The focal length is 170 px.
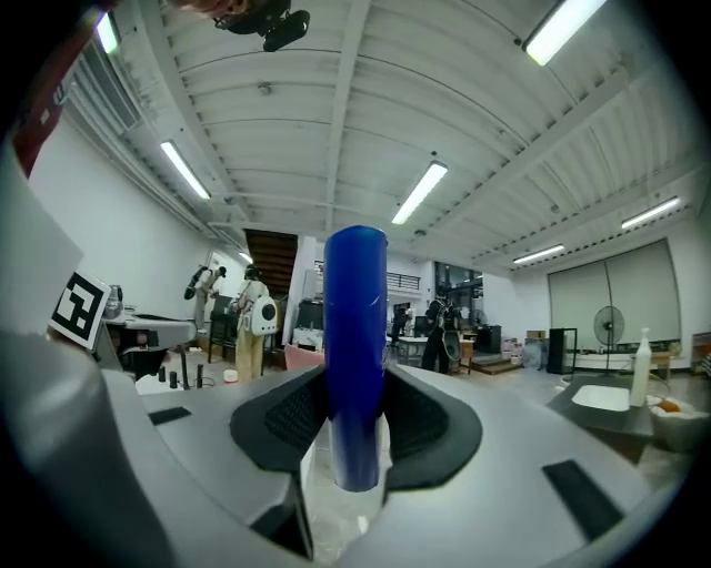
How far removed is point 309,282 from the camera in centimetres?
440.9

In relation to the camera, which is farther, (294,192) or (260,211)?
(260,211)

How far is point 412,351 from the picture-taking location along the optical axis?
319.1cm

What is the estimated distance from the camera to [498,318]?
423.6 centimetres

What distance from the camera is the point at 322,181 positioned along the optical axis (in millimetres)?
2196

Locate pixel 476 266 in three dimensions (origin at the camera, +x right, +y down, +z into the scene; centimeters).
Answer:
(309.5, -35.8, 388.4)

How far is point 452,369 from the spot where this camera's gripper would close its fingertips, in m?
4.354

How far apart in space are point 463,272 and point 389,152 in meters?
5.214

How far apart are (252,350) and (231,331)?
4.311 feet

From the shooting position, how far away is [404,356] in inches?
123.00

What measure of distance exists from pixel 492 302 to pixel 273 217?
6574mm

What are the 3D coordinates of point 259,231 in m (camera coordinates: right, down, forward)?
(-2.332, -1.163, 3.554)

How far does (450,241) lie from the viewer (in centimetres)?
340.0

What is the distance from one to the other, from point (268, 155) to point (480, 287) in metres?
6.460

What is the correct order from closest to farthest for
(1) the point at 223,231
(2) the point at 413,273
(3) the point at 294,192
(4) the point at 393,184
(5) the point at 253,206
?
(4) the point at 393,184, (3) the point at 294,192, (5) the point at 253,206, (1) the point at 223,231, (2) the point at 413,273

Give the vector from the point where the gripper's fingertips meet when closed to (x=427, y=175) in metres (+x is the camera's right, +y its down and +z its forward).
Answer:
(0.721, -1.139, 1.399)

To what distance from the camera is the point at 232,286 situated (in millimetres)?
4972

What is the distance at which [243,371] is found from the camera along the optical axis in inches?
65.50

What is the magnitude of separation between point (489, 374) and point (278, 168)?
5594 mm

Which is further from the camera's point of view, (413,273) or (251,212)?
(413,273)

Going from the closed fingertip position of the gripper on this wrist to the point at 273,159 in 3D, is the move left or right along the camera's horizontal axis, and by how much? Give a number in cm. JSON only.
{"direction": "left", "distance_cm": 110.1}

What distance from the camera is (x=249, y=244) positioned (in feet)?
12.256

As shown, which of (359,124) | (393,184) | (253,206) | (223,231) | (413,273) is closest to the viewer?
(359,124)

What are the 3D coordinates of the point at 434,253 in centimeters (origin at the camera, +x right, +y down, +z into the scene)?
(179.8, -63.3, 371.3)

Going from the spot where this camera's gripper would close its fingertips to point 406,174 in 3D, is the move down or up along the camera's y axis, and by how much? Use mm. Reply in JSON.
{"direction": "up", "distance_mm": 1410}

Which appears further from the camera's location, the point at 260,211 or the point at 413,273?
the point at 413,273

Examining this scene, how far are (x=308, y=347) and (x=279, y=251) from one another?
2.629 meters
